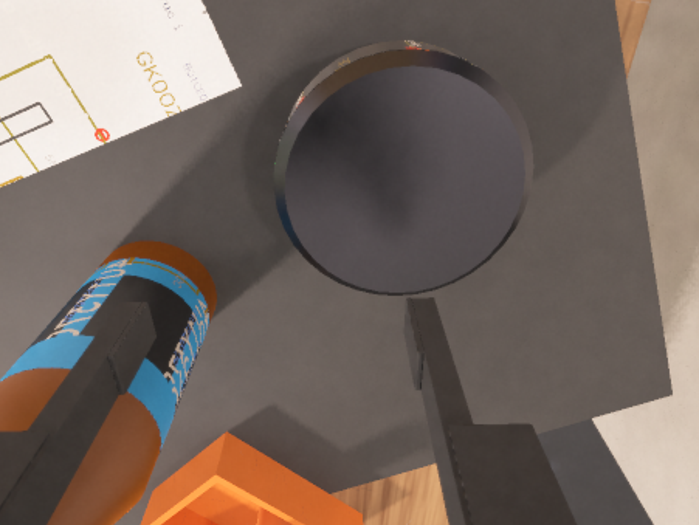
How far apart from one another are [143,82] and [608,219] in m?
0.189

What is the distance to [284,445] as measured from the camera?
0.264m

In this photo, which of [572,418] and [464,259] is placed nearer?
[464,259]

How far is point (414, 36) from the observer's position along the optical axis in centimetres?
16.3

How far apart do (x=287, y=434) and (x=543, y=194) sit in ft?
0.582

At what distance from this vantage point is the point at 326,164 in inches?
5.85

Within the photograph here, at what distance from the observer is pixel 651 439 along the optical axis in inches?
25.38

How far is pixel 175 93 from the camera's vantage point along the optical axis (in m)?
0.170

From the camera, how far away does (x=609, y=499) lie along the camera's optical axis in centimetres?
169.4

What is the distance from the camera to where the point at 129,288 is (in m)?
0.169

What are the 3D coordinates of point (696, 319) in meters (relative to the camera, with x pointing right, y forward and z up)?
(0.409, 0.571, -0.067)

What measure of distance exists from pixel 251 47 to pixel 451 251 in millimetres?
99

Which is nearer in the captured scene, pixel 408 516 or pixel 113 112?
pixel 113 112

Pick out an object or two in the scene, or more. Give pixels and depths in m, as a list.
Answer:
- can (402, 169): 0.150 m
- bottle (134, 414): 0.136 m
- tray (234, 514): 0.290 m

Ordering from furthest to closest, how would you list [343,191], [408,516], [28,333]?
[408,516]
[28,333]
[343,191]

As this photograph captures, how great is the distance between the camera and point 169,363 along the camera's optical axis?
0.522 feet

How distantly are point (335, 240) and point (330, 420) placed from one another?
131 mm

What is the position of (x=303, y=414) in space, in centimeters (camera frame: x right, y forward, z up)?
(-2.5, 25.2, -8.0)
